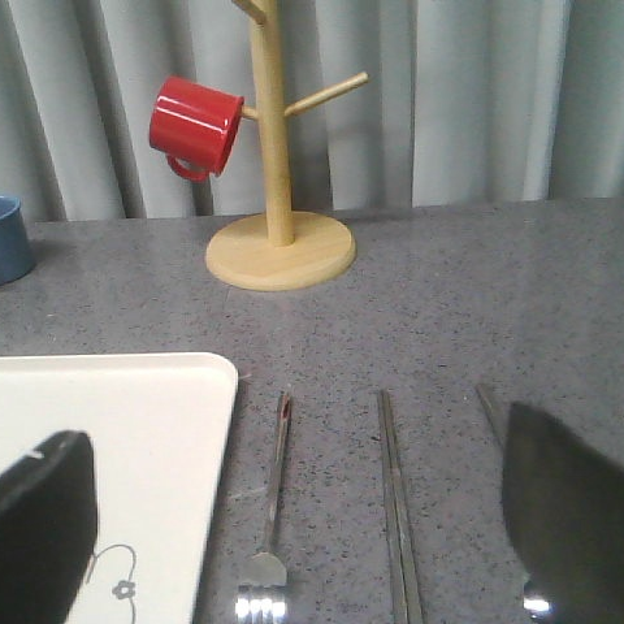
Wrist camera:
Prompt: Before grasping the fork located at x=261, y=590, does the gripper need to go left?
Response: yes

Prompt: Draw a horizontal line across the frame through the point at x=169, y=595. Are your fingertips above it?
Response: Yes.

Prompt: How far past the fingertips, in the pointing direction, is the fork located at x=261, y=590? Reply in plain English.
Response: The along-axis distance from the fingertips to the fork located at x=261, y=590 works out to 0.158 m.

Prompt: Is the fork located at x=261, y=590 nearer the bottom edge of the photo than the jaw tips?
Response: Yes.

